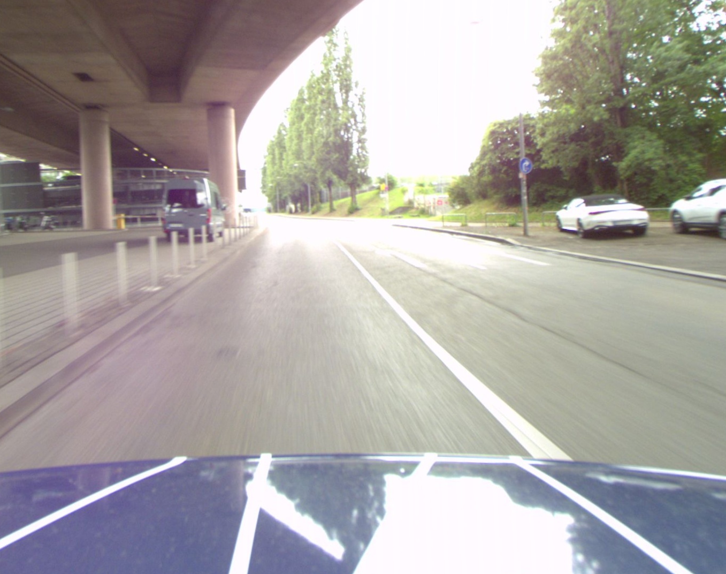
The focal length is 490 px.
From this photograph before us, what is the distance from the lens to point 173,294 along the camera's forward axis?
822cm

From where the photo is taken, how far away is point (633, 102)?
29.4 metres

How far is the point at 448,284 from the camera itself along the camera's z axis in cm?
1061

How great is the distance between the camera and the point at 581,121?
84.3 ft

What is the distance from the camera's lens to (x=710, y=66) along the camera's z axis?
77.9ft

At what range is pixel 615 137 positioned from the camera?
28.8m

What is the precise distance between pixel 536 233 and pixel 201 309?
17458 mm

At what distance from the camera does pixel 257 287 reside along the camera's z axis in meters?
9.76

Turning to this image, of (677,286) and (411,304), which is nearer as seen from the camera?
(411,304)

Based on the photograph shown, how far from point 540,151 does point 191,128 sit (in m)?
28.7

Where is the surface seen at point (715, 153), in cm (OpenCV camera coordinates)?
(1734, -703, 2804)

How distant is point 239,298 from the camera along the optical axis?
8.69m

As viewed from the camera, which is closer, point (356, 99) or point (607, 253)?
point (607, 253)

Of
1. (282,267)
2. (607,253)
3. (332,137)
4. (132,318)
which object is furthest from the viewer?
(332,137)

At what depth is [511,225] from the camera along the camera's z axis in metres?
26.0

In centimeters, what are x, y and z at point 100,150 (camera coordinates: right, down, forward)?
(-1847, -933, 3045)

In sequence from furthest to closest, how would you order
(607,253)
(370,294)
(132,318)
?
1. (607,253)
2. (370,294)
3. (132,318)

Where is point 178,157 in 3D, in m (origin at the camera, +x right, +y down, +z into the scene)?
(-25.03, -17.16, 60.59)

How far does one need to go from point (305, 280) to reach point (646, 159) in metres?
19.5

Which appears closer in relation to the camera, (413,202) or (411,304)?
(411,304)

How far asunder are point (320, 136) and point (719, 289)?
181 ft

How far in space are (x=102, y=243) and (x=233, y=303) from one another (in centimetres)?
1362

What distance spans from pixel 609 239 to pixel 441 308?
11901 mm
